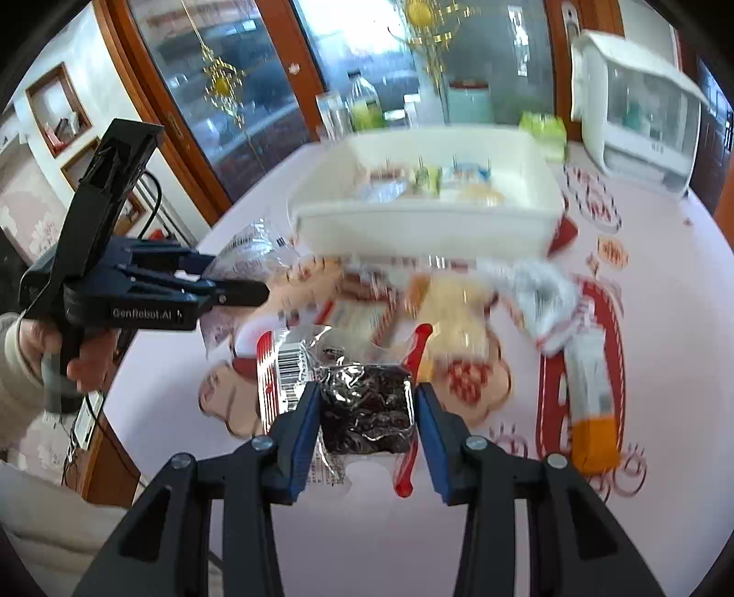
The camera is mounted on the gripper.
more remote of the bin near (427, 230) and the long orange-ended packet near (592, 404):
bin
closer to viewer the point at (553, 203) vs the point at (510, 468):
point at (510, 468)
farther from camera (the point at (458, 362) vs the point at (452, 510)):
point at (458, 362)
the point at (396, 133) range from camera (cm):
39.7
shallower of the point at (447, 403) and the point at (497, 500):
point at (497, 500)
